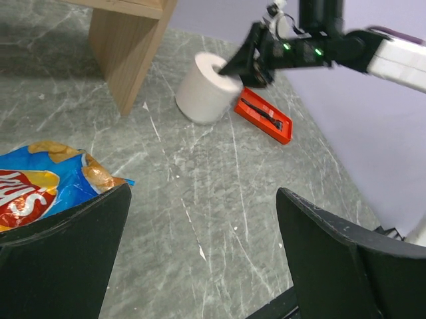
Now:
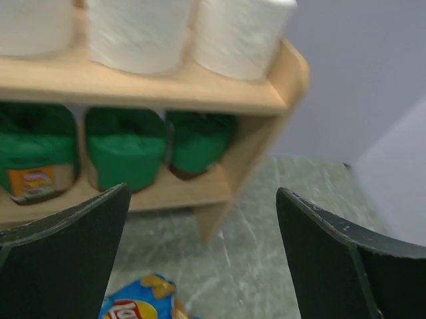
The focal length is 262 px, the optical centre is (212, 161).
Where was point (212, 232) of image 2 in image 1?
[134, 90]
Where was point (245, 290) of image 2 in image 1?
[181, 165]
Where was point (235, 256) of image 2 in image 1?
[166, 130]
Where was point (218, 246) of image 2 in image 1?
[143, 118]
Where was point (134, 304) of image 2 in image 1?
[18, 173]
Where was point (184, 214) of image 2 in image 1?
[92, 80]
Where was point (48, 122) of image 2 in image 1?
out of view
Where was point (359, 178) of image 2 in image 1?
[285, 71]
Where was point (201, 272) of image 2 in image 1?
[123, 146]
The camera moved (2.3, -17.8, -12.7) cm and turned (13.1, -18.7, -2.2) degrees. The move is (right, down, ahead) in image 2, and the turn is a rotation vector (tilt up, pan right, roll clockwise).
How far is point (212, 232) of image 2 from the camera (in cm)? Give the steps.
Match in image 1: (134, 90)
Lens distortion: small
With the camera's turn undone = (134, 90) rotated by (-13.1, 18.7, 2.2) degrees = (225, 152)
Disparity in y = 152 − 232 = -80 px
Pixels from centre = 152 − 161 = -9 px
Depth = (focal length × move down − pixels from centre × move ahead) / disparity = (262 × (-17.8) − (-9) × (-12.7)) / (-80) = (-4663.6 − 114.3) / (-80) = -4777.9 / (-80) = 59.7 cm
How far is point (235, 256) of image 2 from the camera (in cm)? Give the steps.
Match in image 1: (166, 130)
Lens distortion: small
With the camera's turn undone = (166, 130) rotated by (-13.1, 18.7, 2.2) degrees = (253, 191)
Disparity in y = 191 − 256 = -65 px
Pixels from centre = 191 − 161 = 30 px
Depth = (focal length × move down − pixels from centre × move ahead) / disparity = (262 × (-17.8) − 30 × (-12.7)) / (-65) = (-4663.6 − (-381)) / (-65) = -4282.6 / (-65) = 65.9 cm
